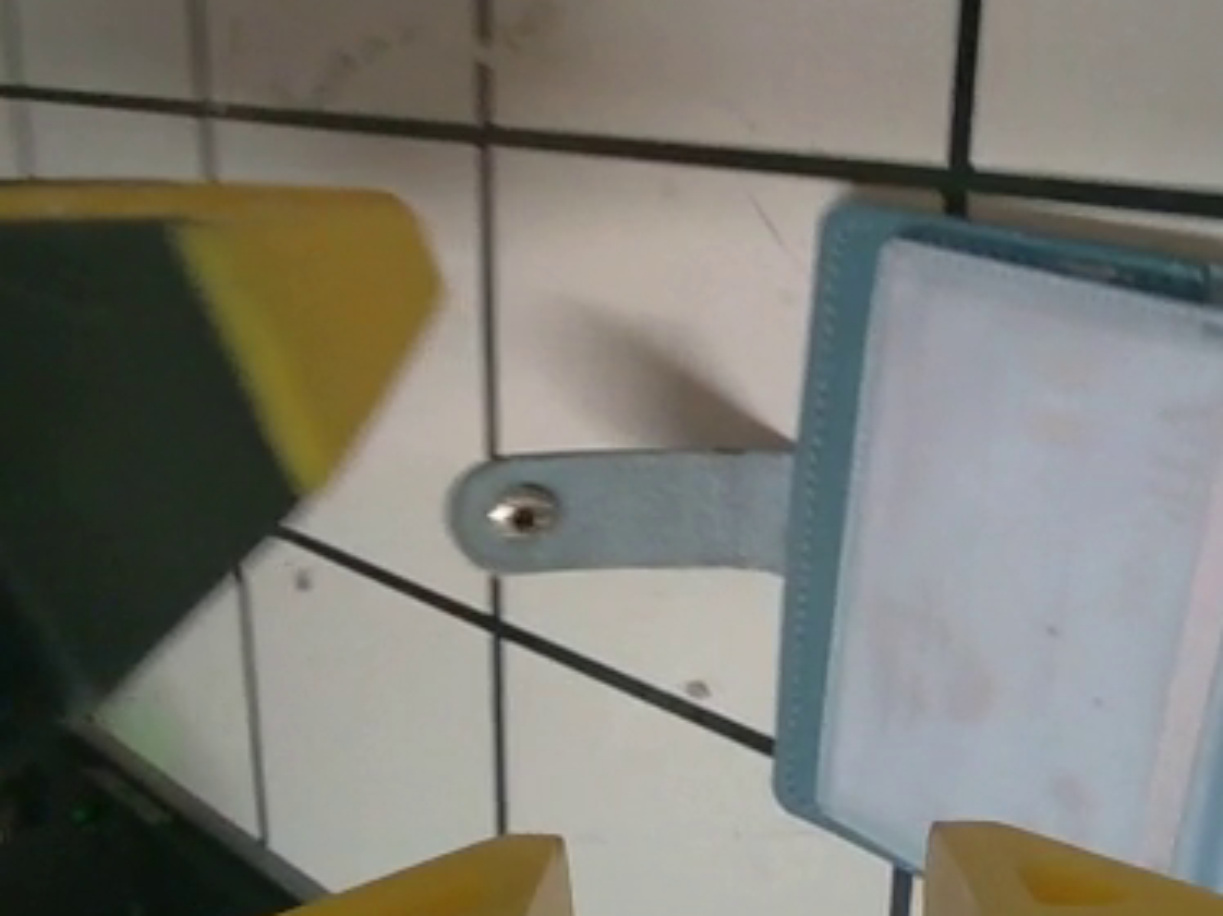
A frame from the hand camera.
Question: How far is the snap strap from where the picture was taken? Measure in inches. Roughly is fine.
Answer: 8in from the camera.

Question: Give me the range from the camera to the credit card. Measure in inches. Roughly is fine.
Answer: The camera is 7in from the credit card.

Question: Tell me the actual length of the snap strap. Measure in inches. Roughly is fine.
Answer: Around 2in, longest side.

